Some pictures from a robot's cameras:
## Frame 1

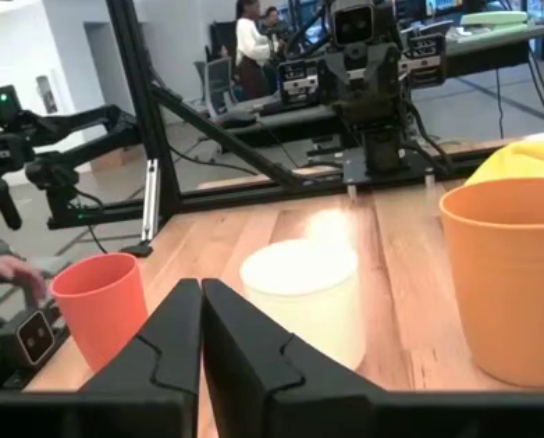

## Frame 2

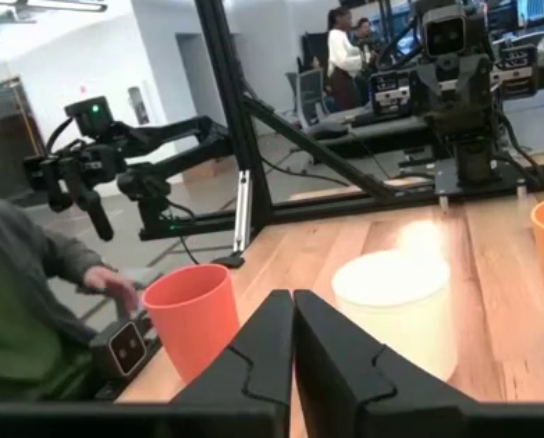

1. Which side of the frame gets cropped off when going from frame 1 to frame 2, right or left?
right
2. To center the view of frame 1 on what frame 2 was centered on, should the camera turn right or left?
left
